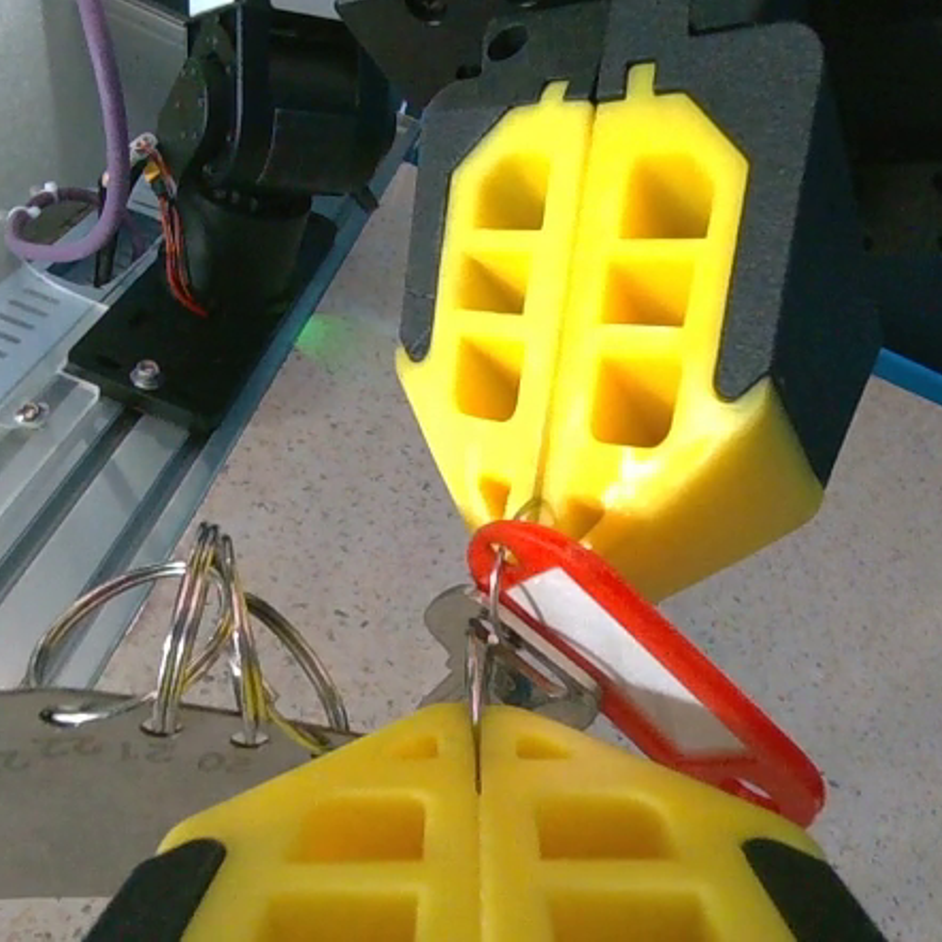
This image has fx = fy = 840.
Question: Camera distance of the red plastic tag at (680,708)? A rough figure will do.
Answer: 9 cm

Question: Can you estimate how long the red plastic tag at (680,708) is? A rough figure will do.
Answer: 5 cm

